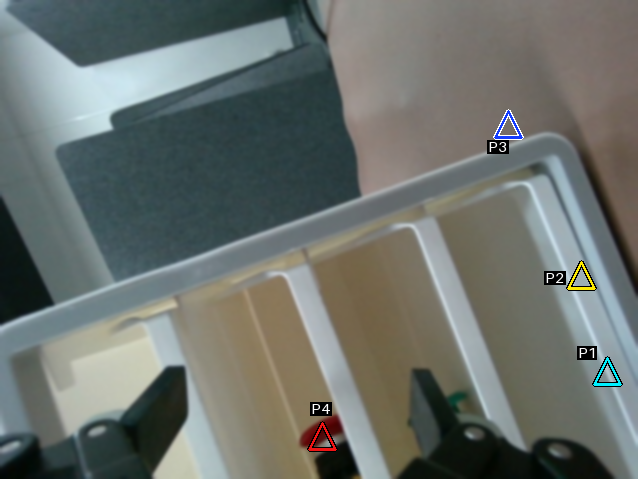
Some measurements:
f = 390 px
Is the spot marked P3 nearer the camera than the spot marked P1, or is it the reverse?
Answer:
the spot marked P1
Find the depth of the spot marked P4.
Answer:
24.5 centimetres
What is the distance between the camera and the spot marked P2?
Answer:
19.9 centimetres
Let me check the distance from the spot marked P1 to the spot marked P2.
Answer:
5.2 centimetres
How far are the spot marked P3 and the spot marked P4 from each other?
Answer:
23.1 centimetres
